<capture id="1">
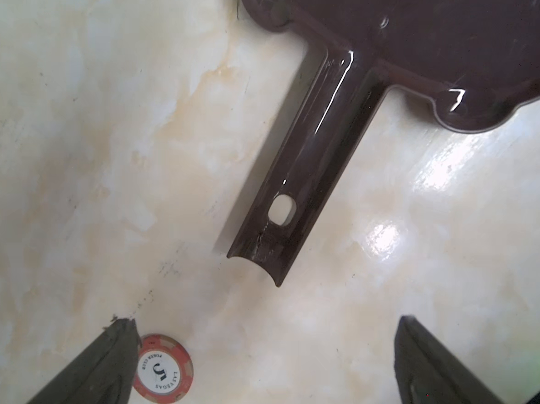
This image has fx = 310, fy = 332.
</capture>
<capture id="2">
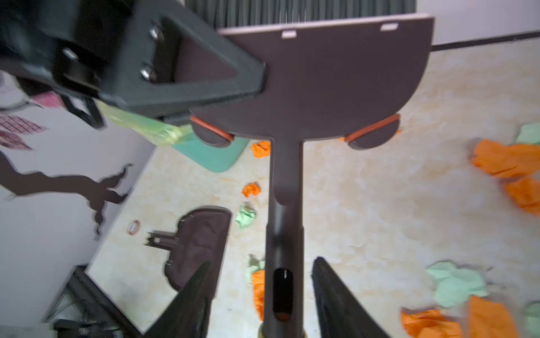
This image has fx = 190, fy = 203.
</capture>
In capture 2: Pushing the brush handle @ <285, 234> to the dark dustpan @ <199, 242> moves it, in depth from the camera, farther
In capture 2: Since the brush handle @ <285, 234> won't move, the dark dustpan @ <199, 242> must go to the right in the image to meet it.
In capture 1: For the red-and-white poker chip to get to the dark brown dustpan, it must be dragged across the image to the right.
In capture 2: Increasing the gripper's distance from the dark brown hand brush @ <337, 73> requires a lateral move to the left.
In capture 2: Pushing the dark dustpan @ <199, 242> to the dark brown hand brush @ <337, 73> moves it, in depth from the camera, closer
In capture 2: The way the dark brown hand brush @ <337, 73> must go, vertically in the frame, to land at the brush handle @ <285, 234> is down.
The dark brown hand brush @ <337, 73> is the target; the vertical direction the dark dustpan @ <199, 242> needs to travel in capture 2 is up.
